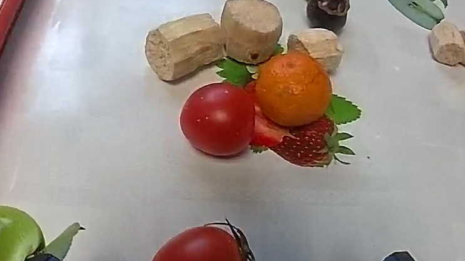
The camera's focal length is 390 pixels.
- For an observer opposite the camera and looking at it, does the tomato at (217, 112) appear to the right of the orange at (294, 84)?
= yes
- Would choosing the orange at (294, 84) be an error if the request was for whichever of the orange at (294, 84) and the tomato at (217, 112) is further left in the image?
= yes
